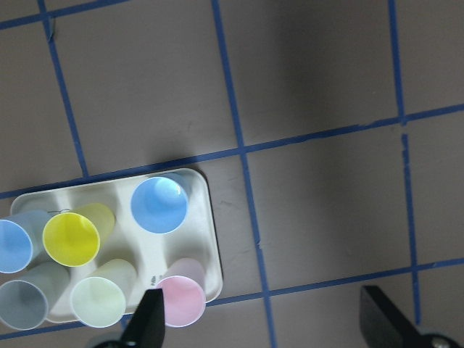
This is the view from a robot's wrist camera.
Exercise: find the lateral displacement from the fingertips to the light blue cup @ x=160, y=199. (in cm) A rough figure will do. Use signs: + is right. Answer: -12
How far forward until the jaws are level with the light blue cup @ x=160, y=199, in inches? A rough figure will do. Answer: 13
